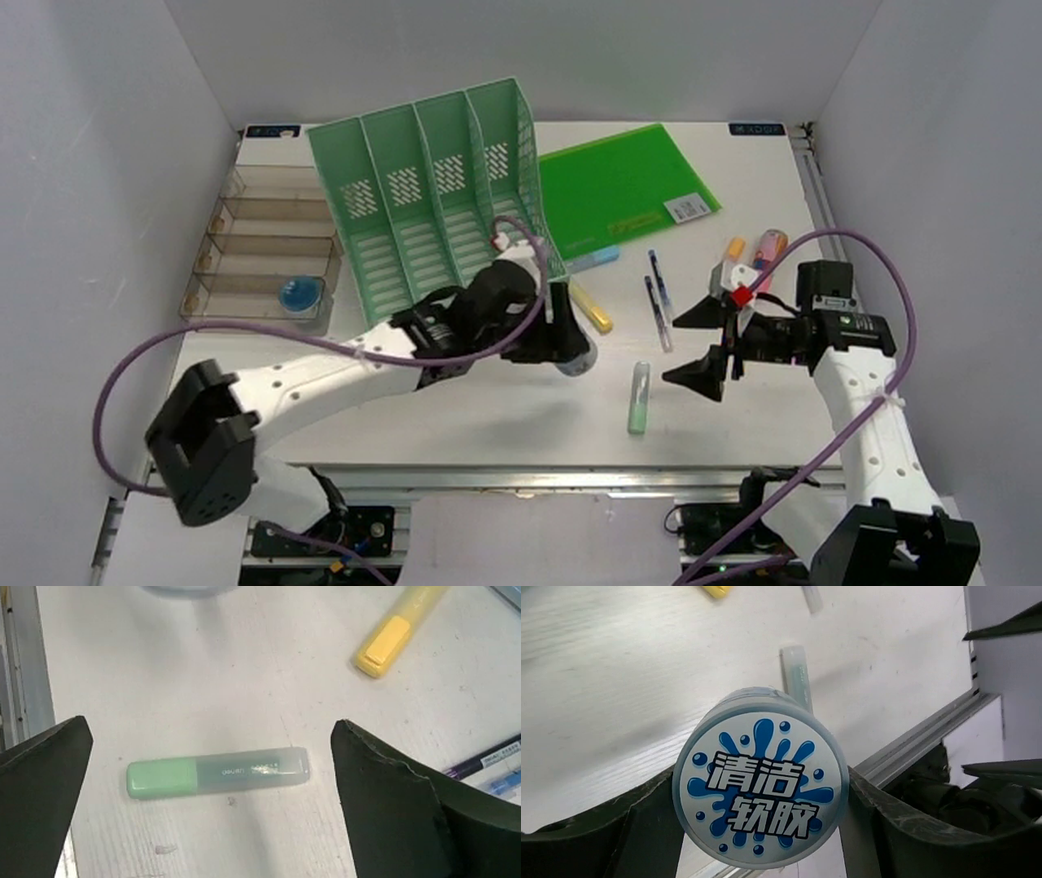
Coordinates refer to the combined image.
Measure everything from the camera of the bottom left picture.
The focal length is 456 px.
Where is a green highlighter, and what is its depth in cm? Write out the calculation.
Pixel: (217, 773)
Edges: (125, 782), (309, 764)
Span in the image = √((309 - 125)² + (782 - 764)²) = 185 px
Real span ≈ 12.0 cm
Distance = focal length · real span / span in the image = 456 · 12.0 / 185 = 29.6 cm
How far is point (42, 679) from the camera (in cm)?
33.9
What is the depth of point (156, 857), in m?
0.289
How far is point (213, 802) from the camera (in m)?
0.300
